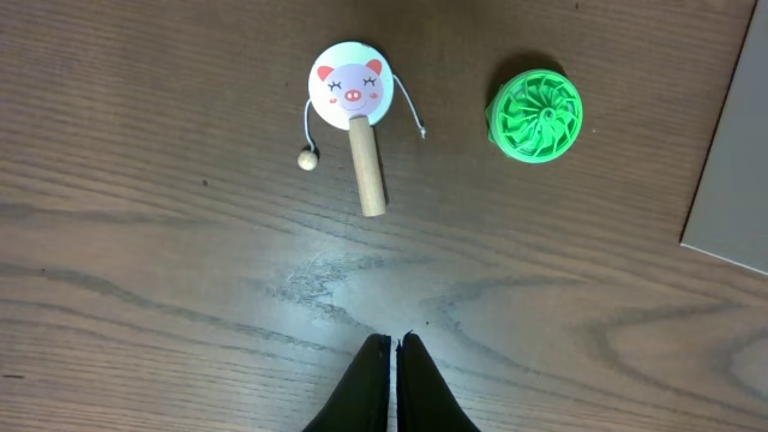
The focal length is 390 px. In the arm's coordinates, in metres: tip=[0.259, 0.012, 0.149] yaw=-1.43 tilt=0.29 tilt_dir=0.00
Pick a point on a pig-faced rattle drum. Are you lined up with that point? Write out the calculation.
Pig-faced rattle drum: pixel (353, 79)
Where the gripper would land: (375, 226)
Error right in the image ≈ -0.014 m
Error up in the image ≈ 0.089 m
Image right, in the arm's axes = (cos(yaw), sin(yaw)) = (cos(-1.43), sin(-1.43)) = (0.140, -0.990)
Image up, in the arm's axes = (-sin(yaw), cos(yaw)) = (0.990, 0.140)
Move = error right * image right + error up * image up = -0.014 * (0.140, -0.990) + 0.089 * (0.990, 0.140) = (0.086, 0.026) m
Goal = tip + move = (0.259, 0.012) + (0.086, 0.026) = (0.345, 0.038) m
Distance to move = sqrt(0.086^2 + 0.026^2) = 0.090 m
Lined up (within 0.02 m)? 0.090 >= 0.02, so no
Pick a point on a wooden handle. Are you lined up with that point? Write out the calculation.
Wooden handle: pixel (361, 131)
Where the gripper would land: (375, 226)
Error right in the image ≈ -0.009 m
Error up in the image ≈ 0.060 m
Image right, in the arm's axes = (cos(yaw), sin(yaw)) = (cos(-1.43), sin(-1.43)) = (0.140, -0.990)
Image up, in the arm's axes = (-sin(yaw), cos(yaw)) = (0.990, 0.140)
Move = error right * image right + error up * image up = -0.009 * (0.140, -0.990) + 0.060 * (0.990, 0.140) = (0.058, 0.017) m
Goal = tip + move = (0.259, 0.012) + (0.058, 0.017) = (0.317, 0.029) m
Distance to move = sqrt(0.058^2 + 0.017^2) = 0.060 m
Lined up (within 0.02 m)? 0.060 >= 0.02, so no
